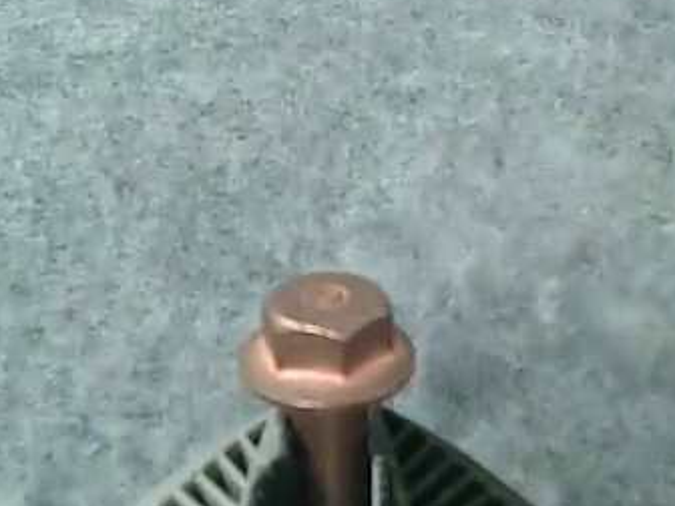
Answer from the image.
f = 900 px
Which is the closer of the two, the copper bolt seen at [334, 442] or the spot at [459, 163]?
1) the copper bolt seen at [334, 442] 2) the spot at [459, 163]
1)
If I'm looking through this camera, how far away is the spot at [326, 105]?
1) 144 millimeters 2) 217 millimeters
2)
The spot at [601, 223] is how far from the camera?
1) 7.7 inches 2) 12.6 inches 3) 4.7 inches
1)
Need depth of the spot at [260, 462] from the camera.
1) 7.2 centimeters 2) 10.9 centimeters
2)
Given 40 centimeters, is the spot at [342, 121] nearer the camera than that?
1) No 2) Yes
2)
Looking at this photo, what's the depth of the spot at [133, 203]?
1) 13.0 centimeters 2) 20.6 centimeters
2)
